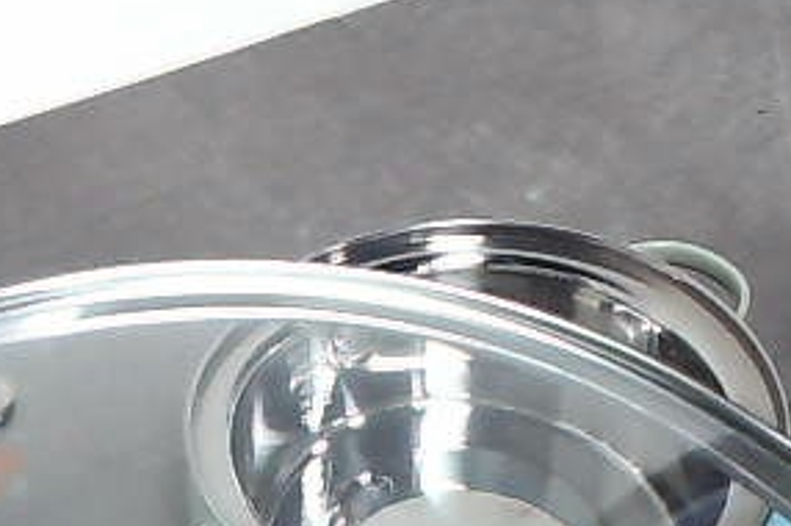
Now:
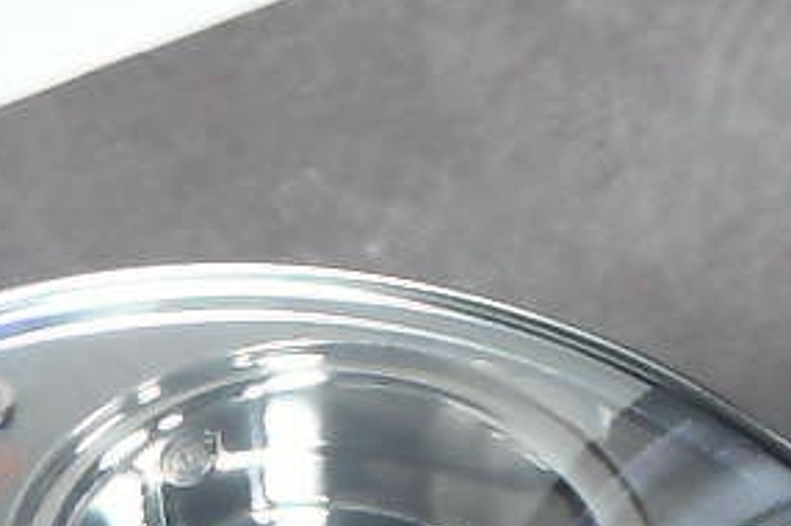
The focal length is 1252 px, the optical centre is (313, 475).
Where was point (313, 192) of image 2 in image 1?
[482, 143]
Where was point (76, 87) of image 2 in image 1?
[270, 46]
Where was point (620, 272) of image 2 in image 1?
[772, 224]
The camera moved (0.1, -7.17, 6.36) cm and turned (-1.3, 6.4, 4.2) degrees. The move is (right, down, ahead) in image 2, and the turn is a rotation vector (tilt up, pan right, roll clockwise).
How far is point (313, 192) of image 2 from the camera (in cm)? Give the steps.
Same point in image 1: (482, 143)
Lens distortion: small
With the camera's turn undone = (482, 143) rotated by (1.3, -6.4, -4.2) degrees = (316, 109)
Shift in y = 109 - 192 = -83 px
Pixels from centre = 109 - 475 = -366 px
Depth = (focal length · move down - pixels from centre · move ahead) / shift = (1252 · (-7.17) - (-366) · 6.36) / (-83) = (-8976.84 - (-2327.76)) / (-83) = -6649.08 / (-83) = 80.1 cm
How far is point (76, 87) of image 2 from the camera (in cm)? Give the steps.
Same point in image 1: (270, 46)
Lens distortion: small
With the camera's turn undone = (270, 46) rotated by (1.3, -6.4, -4.2) degrees = (95, 18)
Shift in y = 18 - 87 = -69 px
Pixels from centre = 18 - 475 = -457 px
Depth = (focal length · move down - pixels from centre · move ahead) / shift = (1252 · (-7.17) - (-457) · 6.36) / (-69) = (-8976.84 - (-2906.52)) / (-69) = -6070.32 / (-69) = 88.0 cm
